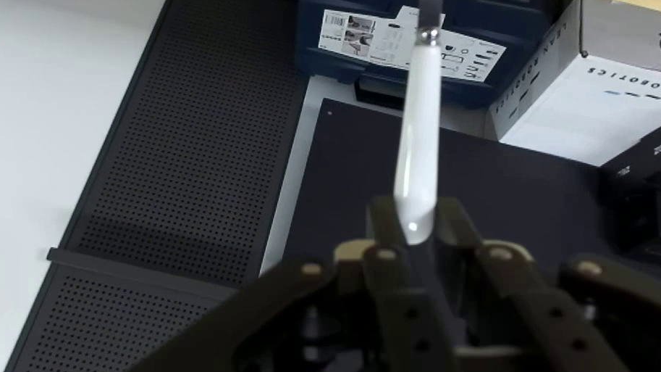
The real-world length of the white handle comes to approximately 6 centimeters.
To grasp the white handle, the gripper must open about 1 centimeter.
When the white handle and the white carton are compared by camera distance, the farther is the white carton.
